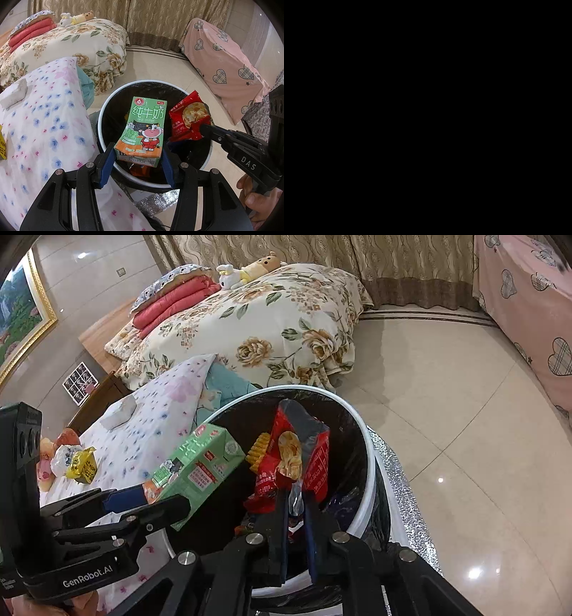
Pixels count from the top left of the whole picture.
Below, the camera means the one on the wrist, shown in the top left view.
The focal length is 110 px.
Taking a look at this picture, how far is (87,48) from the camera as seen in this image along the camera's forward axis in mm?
534

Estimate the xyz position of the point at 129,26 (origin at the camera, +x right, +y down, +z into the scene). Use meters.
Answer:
(-0.110, -1.384, 1.265)

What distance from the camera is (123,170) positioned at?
12.1 centimetres

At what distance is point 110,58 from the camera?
0.602 metres

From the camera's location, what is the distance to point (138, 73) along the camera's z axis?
105.4 cm

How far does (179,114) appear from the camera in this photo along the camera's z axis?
0.557 ft

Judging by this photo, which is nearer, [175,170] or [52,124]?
[175,170]

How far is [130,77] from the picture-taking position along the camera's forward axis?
3.269 feet

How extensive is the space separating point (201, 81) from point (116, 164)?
1494 millimetres

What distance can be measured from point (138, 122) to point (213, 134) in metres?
0.102

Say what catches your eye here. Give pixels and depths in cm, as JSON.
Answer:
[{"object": "bin", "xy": [106, 108], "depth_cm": 17.6}, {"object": "carton", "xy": [143, 128], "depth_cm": 11.9}]

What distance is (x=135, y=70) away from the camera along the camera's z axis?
3.550 ft

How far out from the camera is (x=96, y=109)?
746mm

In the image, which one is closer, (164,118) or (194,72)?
(164,118)

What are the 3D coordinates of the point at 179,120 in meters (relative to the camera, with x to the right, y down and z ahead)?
(0.069, 0.006, 0.166)

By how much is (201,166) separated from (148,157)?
0.328 ft

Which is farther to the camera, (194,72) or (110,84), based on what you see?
(194,72)

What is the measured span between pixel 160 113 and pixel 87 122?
10.8 cm
